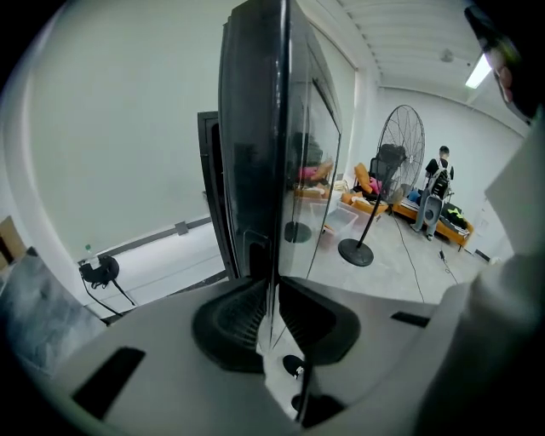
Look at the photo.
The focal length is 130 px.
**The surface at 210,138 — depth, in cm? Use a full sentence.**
The camera depth at the surface at 210,138 is 27.3 centimetres.

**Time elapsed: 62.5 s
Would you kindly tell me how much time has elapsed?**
The time elapsed is 62.5 seconds.

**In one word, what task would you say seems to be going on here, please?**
Grasping

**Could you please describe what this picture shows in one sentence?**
A wide-angle view from a gripper shows its dark fingers in front of a tall, shiny black panel in a white-walled room, with a standing fan and a person in the background.

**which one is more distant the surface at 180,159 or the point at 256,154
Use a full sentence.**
Between the surface at 180,159 and the point at 256,154, the greater distance from the camera belongs to the surface at 180,159.

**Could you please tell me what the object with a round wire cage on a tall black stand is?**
A standing fan

